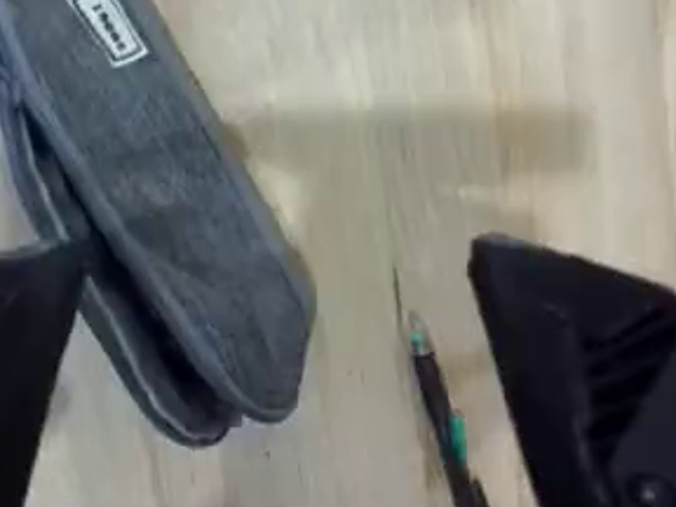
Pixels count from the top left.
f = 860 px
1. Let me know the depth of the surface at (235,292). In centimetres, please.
36.3
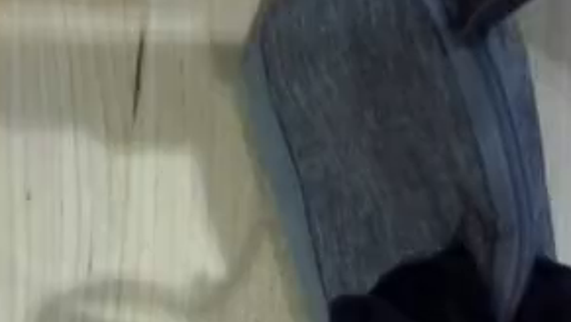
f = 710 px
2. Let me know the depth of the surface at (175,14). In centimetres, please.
25.9
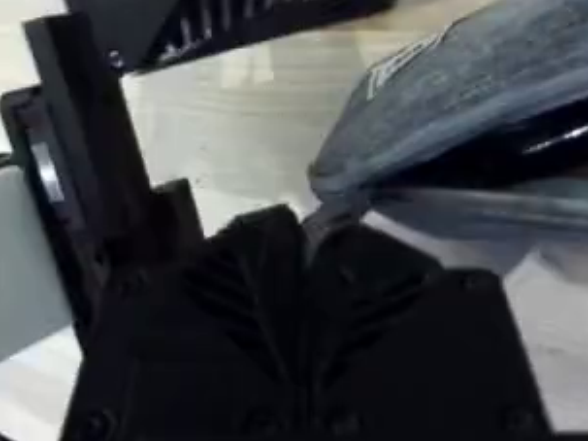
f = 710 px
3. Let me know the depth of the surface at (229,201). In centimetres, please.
40.7
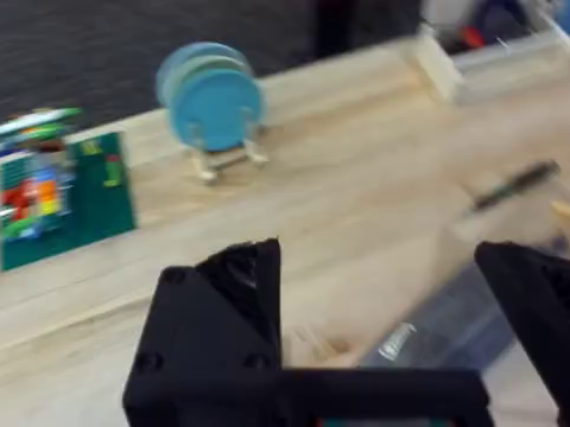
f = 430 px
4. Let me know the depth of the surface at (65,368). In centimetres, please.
44.4
